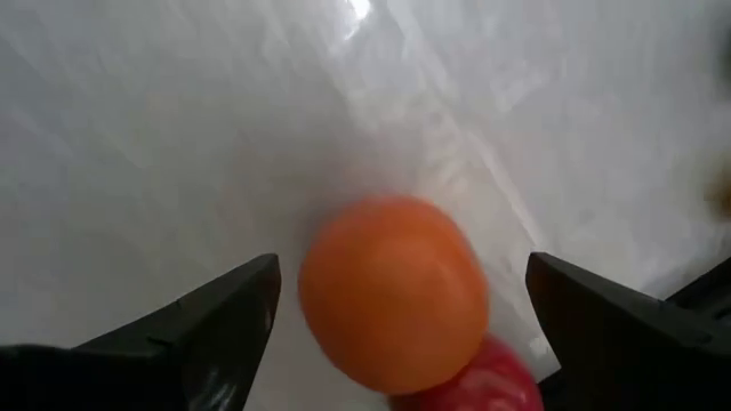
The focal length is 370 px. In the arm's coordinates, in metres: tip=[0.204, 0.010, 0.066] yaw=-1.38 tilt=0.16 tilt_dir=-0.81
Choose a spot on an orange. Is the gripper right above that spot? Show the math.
Orange: at (393, 293)
Going straight down, the gripper lands at: (386, 238)
Error right in the picture ≈ 0.002 m
Error up in the picture ≈ -0.018 m
Picture right, in the arm's axes = (cos(yaw), sin(yaw)) = (cos(-1.38), sin(-1.38)) = (0.190, -0.982)
Picture up, in the arm's axes = (-sin(yaw), cos(yaw)) = (0.982, 0.190)
Move = error right × picture right + error up × picture up = 0.002 × (0.190, -0.982) + (-0.018) × (0.982, 0.190) = (-0.017, -0.005) m
Goal = tip + move = (0.204, 0.010) + (-0.017, -0.005) = (0.187, 0.005) m
Length of the move = √((-0.017)² + (-0.005)²) = 0.018 m
Lined up (within 0.02 m)? 0.018 < 0.02, so yes
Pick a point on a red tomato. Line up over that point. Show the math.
Red tomato: at (486, 383)
Going straight down, the gripper lands at: (386, 238)
Error right in the picture ≈ 0.054 m
Error up in the picture ≈ -0.084 m
Picture right, in the arm's axes = (cos(yaw), sin(yaw)) = (cos(-1.38), sin(-1.38)) = (0.190, -0.982)
Picture up, in the arm's axes = (-sin(yaw), cos(yaw)) = (0.982, 0.190)
Move = error right × picture right + error up × picture up = 0.054 × (0.190, -0.982) + (-0.084) × (0.982, 0.190) = (-0.072, -0.069) m
Goal = tip + move = (0.204, 0.010) + (-0.072, -0.069) = (0.132, -0.059) m
Length of the move = √((-0.072)² + (-0.069)²) = 0.100 m
Lined up to begin with (within 0.02 m)? 0.100 ≥ 0.02, so no
